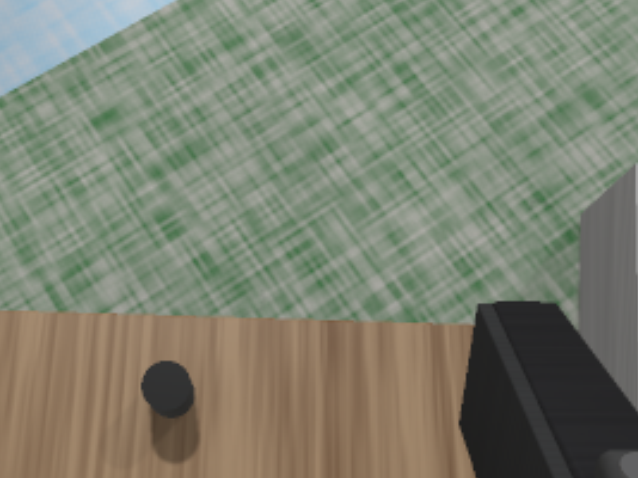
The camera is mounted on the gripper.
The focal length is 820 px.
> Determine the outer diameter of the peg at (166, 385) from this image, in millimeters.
8 mm
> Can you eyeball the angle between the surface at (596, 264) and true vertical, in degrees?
0°
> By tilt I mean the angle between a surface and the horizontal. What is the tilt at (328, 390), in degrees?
0°
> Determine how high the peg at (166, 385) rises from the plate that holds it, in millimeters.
10 mm
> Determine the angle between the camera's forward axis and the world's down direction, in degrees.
19°
